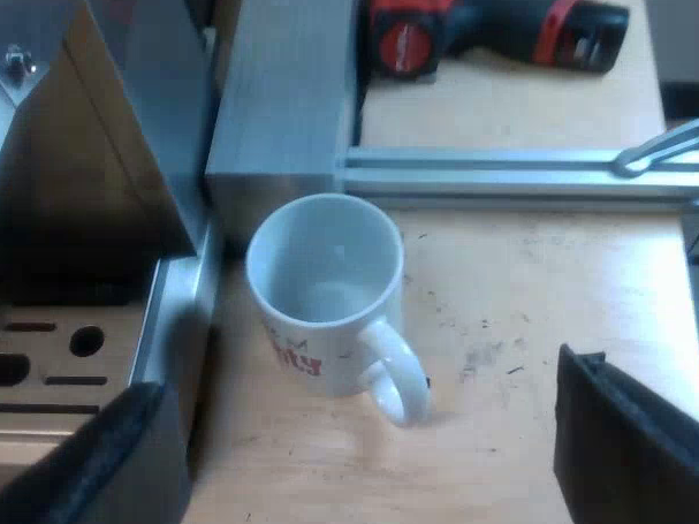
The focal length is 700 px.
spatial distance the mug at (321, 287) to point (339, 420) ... 8.0cm
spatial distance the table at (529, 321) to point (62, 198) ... 27.7cm
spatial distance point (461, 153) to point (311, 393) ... 18.5cm
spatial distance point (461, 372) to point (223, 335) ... 14.9cm
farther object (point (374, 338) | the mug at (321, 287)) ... the mug at (321, 287)
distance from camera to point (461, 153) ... 46.7cm
